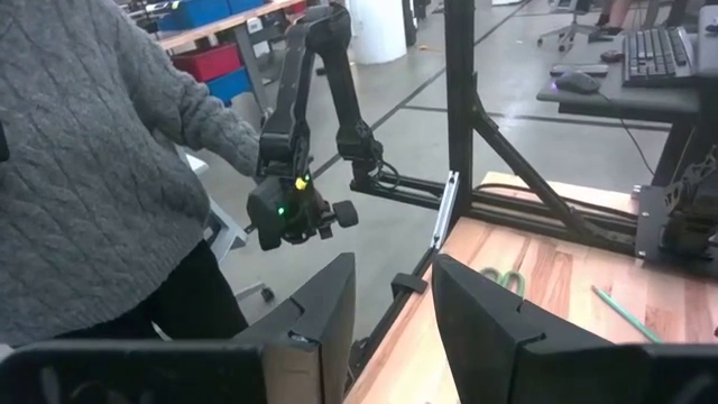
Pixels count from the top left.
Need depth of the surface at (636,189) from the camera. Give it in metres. 0.709
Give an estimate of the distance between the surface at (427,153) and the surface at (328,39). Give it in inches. 86.4
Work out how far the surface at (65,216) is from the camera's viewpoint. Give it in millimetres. 462
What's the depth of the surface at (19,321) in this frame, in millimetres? 474
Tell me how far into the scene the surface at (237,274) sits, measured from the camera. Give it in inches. 78.1
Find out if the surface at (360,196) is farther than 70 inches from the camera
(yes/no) yes
